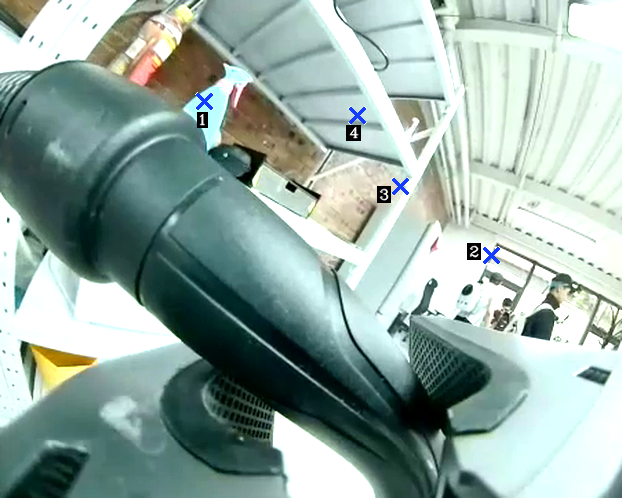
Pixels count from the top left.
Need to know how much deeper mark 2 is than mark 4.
264 centimetres
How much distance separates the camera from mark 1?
31 centimetres
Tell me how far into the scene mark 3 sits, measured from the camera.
202 centimetres
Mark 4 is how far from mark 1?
55 centimetres
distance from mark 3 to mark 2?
306 centimetres
